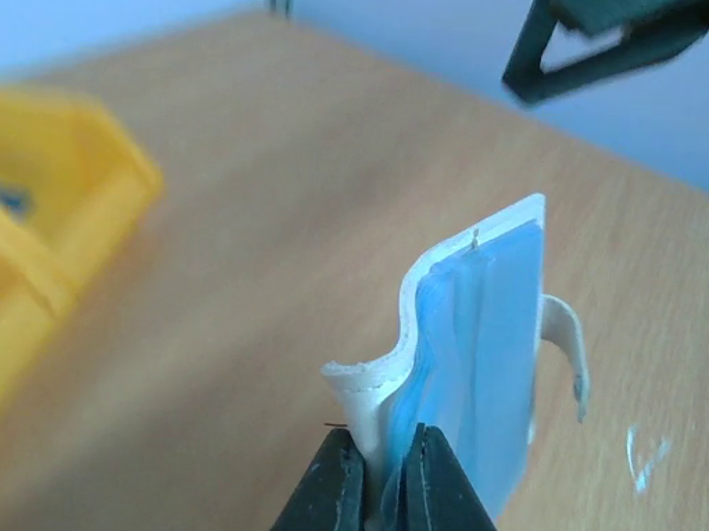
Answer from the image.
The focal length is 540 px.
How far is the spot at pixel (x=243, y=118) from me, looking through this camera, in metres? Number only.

0.529

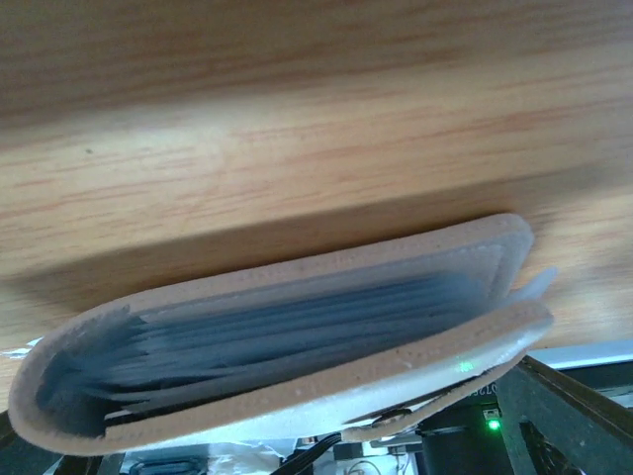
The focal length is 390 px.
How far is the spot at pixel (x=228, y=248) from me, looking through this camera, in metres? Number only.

0.058

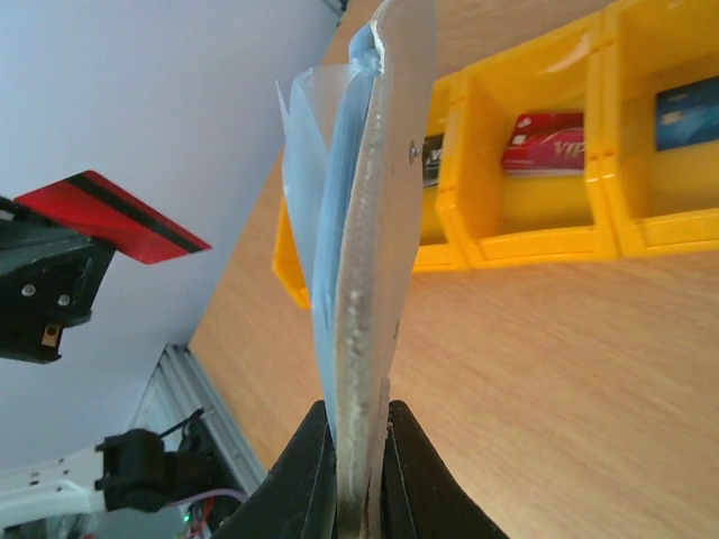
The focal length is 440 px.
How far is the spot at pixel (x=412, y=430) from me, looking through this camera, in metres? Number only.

0.075

